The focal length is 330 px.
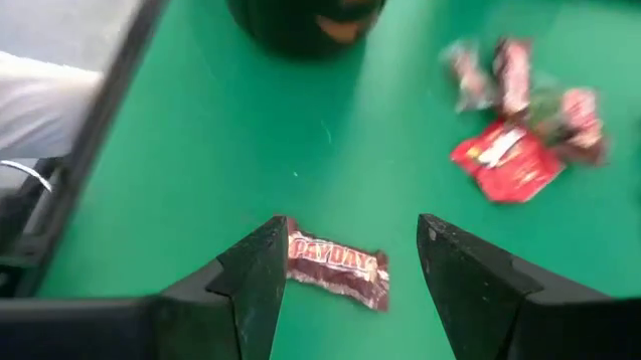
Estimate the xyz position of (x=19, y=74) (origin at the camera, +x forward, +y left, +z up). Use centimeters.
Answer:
(49.4, 45.9, 16.0)

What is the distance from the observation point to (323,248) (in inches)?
9.55

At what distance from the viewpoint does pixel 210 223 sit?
0.244 m

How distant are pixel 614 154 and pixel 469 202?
0.528ft

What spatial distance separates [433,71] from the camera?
317mm

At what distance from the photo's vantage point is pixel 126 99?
27.3cm

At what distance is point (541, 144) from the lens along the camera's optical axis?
29.5 centimetres

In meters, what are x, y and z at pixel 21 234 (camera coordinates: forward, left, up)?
(0.218, 0.200, -0.037)

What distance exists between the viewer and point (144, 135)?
26.3 centimetres

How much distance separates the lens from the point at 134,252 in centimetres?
23.1

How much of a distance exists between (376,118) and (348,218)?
0.315 feet

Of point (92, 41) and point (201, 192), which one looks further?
point (92, 41)

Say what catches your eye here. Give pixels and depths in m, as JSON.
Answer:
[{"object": "brown bar", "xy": [336, 270], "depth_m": 0.237}]

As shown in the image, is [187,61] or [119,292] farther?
[187,61]

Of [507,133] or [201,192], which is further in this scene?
[507,133]

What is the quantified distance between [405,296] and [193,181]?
0.181 metres

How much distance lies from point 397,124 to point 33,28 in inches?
61.94

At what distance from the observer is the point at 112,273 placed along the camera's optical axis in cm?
22.5
